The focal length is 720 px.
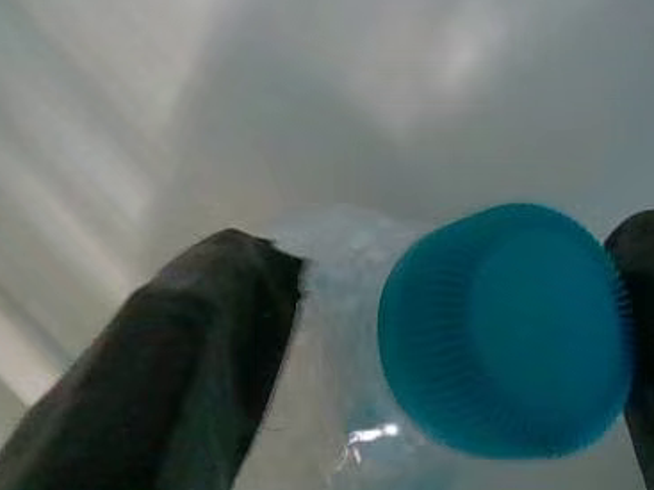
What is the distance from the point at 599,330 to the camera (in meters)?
0.078

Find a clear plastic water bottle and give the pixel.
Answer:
(343, 464)

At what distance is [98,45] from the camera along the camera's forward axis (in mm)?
203

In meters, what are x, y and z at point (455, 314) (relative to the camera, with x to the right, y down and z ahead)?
(0.014, 0.008, 0.077)

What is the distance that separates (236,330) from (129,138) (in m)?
0.151

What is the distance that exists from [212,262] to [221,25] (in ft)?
0.354

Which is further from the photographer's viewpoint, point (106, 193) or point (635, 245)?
point (106, 193)

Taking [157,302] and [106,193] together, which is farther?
[106,193]

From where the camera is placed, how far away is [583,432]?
2.95 inches

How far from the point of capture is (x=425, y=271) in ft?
0.265

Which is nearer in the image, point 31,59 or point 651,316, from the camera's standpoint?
point 651,316

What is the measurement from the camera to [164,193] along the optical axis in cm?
21.6

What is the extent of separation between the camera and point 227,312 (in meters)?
0.077

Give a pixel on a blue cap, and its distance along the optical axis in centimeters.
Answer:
(508, 325), 7.7 centimeters

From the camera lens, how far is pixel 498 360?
76 mm

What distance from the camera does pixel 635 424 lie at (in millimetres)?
86

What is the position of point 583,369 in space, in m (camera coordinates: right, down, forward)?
(0.028, 0.014, 0.076)

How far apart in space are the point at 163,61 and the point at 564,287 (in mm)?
146

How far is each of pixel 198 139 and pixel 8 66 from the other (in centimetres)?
6.5
